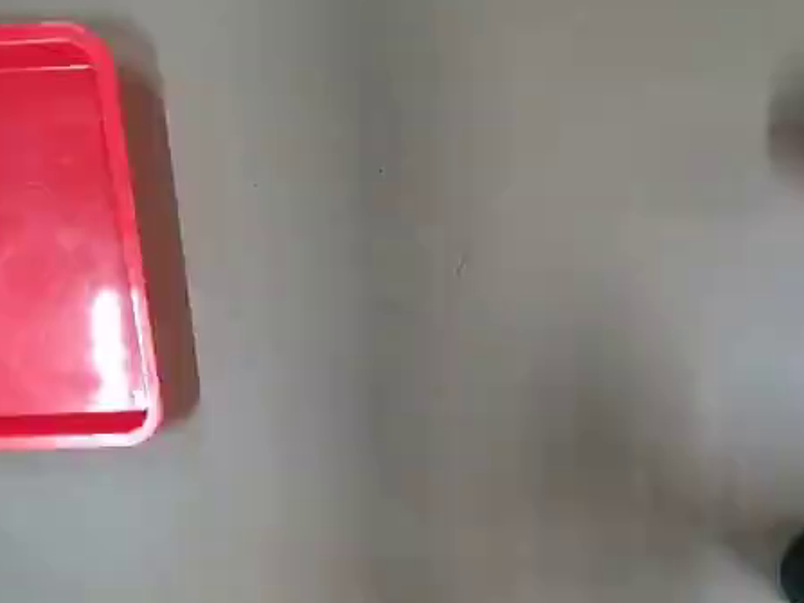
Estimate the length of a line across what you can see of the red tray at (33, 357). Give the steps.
Real size ~ 33.3 cm
Edge pixels: (36, 26), (36, 447)
Apparent size = 447 - 26 = 421 px
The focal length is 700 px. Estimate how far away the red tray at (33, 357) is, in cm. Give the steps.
Distance from the camera = focal length * real size / apparent size = 700 * 33.3 / 421 = 55.4 cm
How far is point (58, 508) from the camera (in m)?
0.638
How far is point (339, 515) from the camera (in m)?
0.629
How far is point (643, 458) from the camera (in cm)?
60.6
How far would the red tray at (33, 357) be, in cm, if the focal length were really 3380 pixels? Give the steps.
Distance from the camera = focal length * real size / apparent size = 3380 * 33.3 / 421 = 267.3 cm
